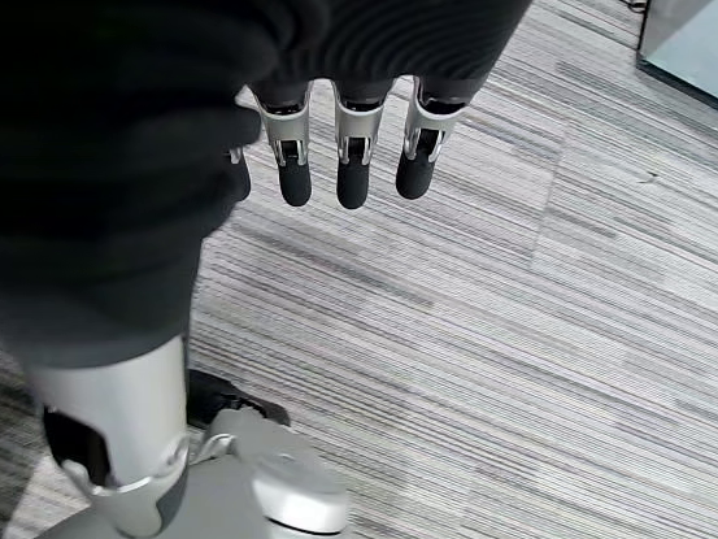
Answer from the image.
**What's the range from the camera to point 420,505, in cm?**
Approximately 51.2cm

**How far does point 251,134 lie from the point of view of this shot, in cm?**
Approximately 6.7cm

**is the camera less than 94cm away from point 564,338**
Yes

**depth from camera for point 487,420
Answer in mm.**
Approximately 558mm

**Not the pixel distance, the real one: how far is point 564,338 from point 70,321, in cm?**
Approximately 66.1cm

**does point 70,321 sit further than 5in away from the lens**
No

